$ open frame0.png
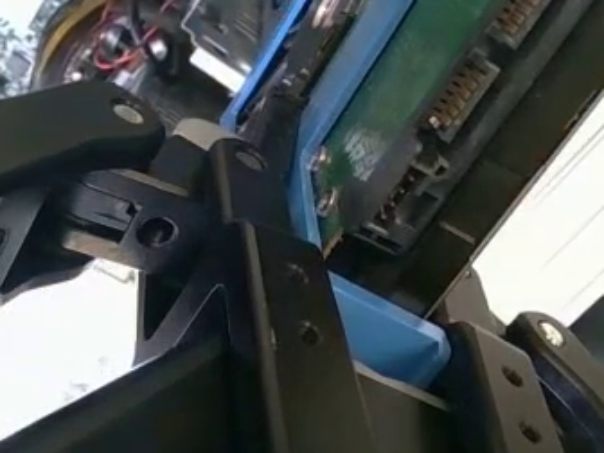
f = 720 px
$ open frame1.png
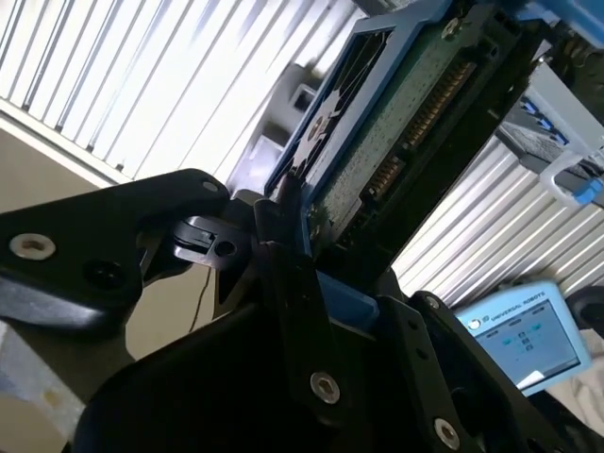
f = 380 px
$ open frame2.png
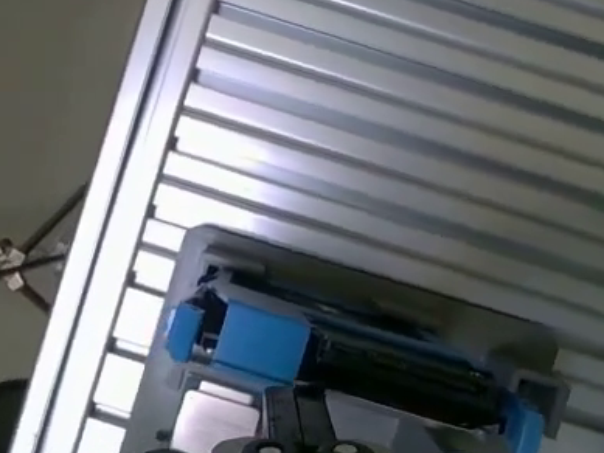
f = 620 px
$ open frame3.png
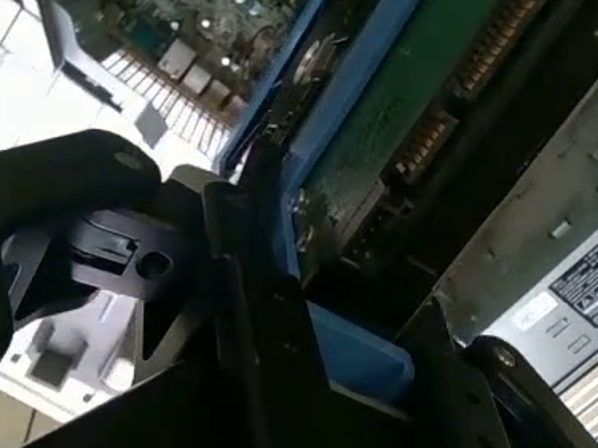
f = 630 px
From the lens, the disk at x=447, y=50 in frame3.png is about 11 centimetres away.
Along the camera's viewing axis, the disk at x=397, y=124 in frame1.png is 11 centimetres out.
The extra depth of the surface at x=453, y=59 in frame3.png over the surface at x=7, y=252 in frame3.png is 2 centimetres.
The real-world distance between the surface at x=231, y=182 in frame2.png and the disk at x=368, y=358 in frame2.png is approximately 17 centimetres.
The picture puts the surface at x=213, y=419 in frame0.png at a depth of 8 centimetres.
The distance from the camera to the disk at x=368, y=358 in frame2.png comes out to 20 centimetres.
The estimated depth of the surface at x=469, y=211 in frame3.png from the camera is 11 centimetres.
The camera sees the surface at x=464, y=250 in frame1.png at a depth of 52 centimetres.
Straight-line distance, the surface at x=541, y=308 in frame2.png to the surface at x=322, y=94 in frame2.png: 17 centimetres.
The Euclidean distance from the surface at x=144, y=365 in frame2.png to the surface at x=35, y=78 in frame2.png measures 94 centimetres.
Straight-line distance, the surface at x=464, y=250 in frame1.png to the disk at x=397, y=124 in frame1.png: 45 centimetres.
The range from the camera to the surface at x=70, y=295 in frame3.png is 11 centimetres.
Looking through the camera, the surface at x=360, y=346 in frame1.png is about 10 centimetres away.
